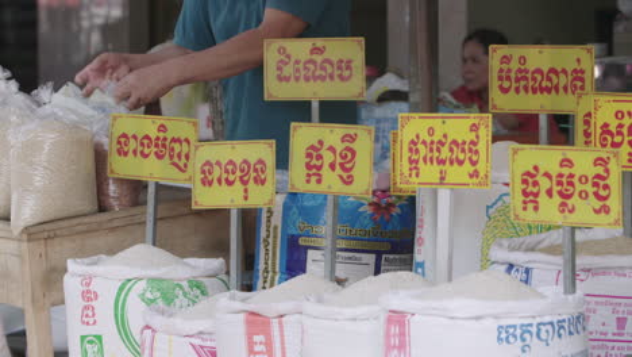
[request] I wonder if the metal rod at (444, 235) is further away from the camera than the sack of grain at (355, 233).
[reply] no
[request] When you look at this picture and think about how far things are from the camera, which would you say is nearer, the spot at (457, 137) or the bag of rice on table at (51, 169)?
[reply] the spot at (457, 137)
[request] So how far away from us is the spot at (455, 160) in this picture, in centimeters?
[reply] roughly 365.8 cm
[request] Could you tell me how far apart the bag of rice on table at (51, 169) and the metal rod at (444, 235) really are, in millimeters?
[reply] roughly 1188 mm
